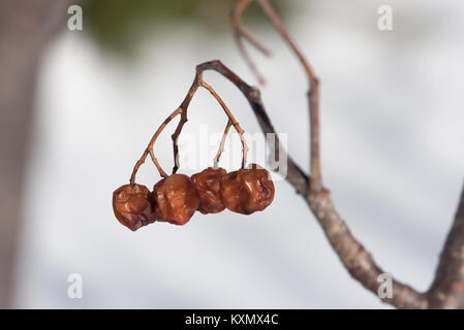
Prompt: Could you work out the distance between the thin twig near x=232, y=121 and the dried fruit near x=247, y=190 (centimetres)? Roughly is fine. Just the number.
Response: 1

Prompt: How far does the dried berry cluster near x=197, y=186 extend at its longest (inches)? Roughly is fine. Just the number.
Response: 1

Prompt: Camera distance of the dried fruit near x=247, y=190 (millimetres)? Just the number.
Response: 136

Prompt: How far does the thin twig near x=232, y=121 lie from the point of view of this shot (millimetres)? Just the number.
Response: 132

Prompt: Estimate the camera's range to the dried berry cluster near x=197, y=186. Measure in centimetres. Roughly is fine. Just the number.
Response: 14

